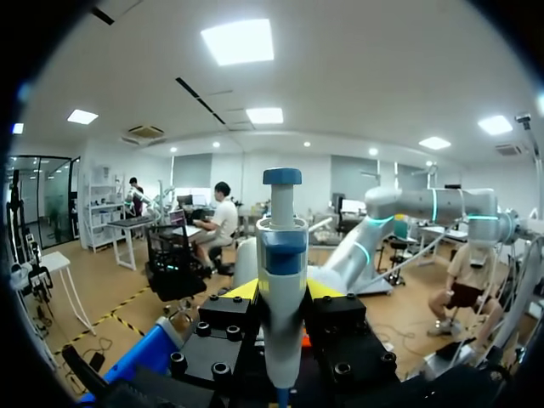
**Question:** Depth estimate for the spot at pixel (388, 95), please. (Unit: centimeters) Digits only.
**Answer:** 169.8

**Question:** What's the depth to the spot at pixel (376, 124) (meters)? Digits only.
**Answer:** 2.737

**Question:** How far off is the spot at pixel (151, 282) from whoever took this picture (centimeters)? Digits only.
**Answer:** 107.9

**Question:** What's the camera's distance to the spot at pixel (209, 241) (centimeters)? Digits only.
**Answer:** 237.0

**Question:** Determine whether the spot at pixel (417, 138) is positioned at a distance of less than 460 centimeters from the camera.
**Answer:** Yes.

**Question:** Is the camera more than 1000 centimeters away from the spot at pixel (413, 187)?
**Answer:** No.

